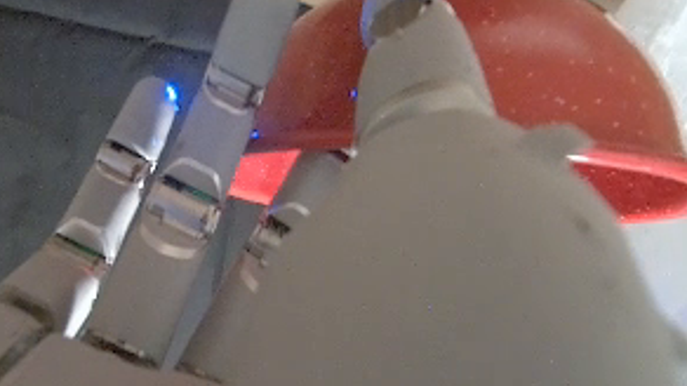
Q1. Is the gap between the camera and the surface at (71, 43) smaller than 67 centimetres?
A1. yep

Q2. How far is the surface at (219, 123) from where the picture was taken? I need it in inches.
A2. 4.5 inches

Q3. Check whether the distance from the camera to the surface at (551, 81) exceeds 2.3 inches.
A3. yep

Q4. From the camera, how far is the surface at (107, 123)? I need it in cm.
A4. 52.6 centimetres

